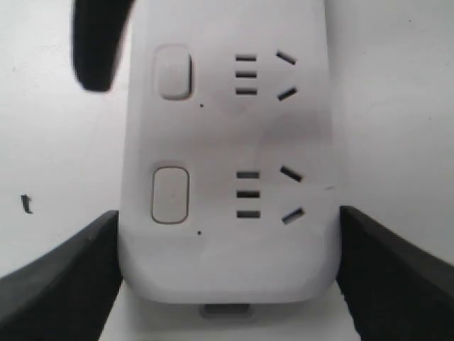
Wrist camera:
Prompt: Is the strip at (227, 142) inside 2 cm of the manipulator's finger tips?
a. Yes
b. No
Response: b

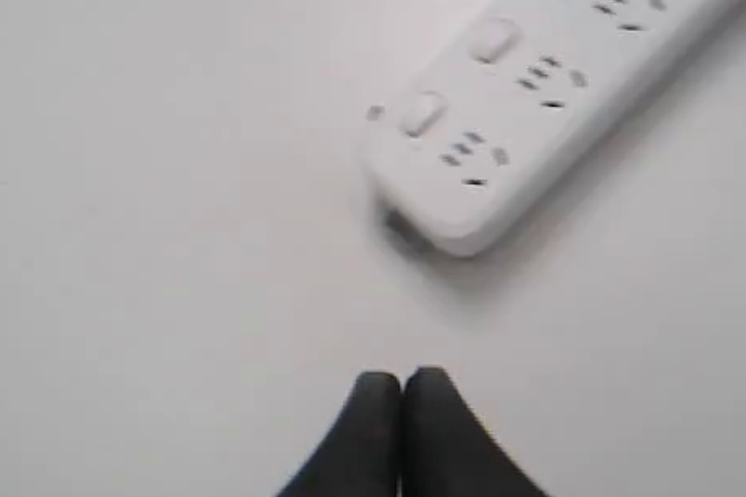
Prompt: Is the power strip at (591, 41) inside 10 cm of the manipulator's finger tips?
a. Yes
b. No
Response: b

